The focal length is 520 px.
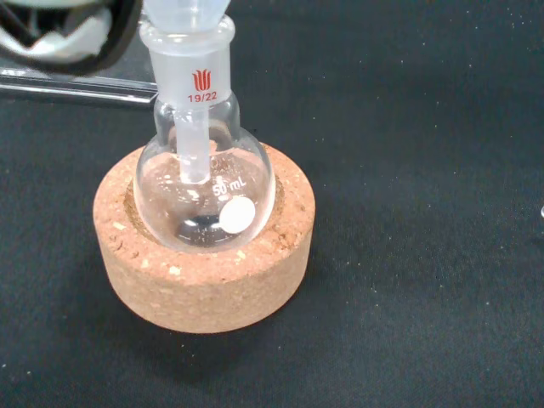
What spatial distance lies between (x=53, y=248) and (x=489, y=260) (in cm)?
17.3

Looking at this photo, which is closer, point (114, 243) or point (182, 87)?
point (182, 87)

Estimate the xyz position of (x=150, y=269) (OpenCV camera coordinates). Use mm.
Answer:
(-39, 20, 162)

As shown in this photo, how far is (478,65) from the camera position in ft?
1.106

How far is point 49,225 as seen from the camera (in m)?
0.212

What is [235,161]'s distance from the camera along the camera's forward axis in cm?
16.9

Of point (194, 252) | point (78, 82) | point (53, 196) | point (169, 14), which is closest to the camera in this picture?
point (169, 14)

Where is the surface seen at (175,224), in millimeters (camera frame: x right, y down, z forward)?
(-32, 6, 168)

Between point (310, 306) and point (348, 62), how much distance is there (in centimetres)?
19.2

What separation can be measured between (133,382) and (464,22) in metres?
0.345

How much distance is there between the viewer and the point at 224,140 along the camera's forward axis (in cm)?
16.2

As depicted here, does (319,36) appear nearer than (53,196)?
No

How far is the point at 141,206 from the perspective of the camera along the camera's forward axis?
17.5 centimetres

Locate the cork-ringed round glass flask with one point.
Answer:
(205, 191)

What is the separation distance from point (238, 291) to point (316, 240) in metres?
0.058

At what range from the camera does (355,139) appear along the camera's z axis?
26.9 cm

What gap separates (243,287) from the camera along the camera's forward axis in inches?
6.53

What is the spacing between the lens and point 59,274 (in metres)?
0.194
